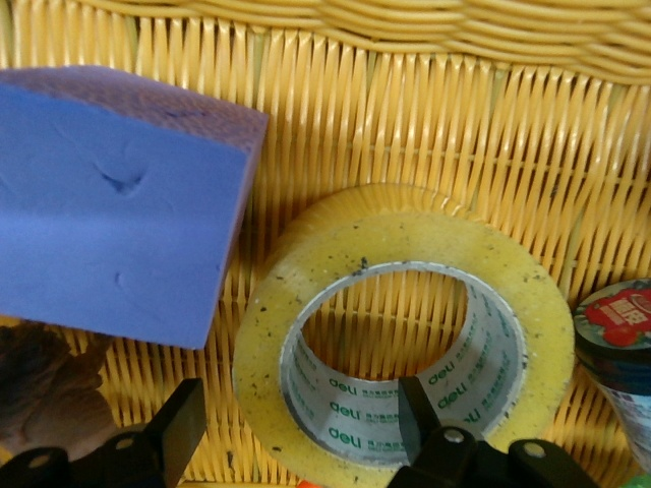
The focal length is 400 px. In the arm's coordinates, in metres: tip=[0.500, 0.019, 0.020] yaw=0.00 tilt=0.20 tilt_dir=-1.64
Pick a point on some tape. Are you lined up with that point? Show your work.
Tape: pixel (327, 422)
Spot straight below the gripper: (301, 388)
Offset right in the picture ≈ 0.011 m
Offset up in the picture ≈ -0.006 m
Picture right, in the arm's axes = (cos(yaw), sin(yaw)) = (cos(0.00), sin(0.00)) = (1.000, 0.000)
Picture up, in the arm's axes = (-sin(yaw), cos(yaw)) = (0.000, 1.000)
Move = offset right · picture right + offset up · picture up = 0.011 · (1.000, 0.000) + (-0.006) · (0.000, 1.000) = (0.011, -0.006) m
Goal = tip + move = (0.500, 0.019) + (0.011, -0.006) = (0.511, 0.013) m
Distance to move = √(0.011² + (-0.006)²) = 0.013 m
Lined up (within 0.02 m)? 0.013 < 0.02, so yes
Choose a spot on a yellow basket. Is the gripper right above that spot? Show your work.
Yellow basket: pixel (505, 106)
Spot straight below the gripper: (301, 388)
Offset right in the picture ≈ 0.077 m
Offset up in the picture ≈ 0.111 m
Picture right, in the arm's axes = (cos(yaw), sin(yaw)) = (cos(0.00), sin(0.00)) = (1.000, 0.000)
Picture up, in the arm's axes = (-sin(yaw), cos(yaw)) = (0.000, 1.000)
Move = offset right · picture right + offset up · picture up = 0.077 · (1.000, 0.000) + 0.111 · (0.000, 1.000) = (0.077, 0.111) m
Goal = tip + move = (0.500, 0.019) + (0.077, 0.111) = (0.577, 0.130) m
Distance to move = √(0.077² + 0.111²) = 0.135 m
Lined up (within 0.02 m)? 0.135 ≥ 0.02, so no
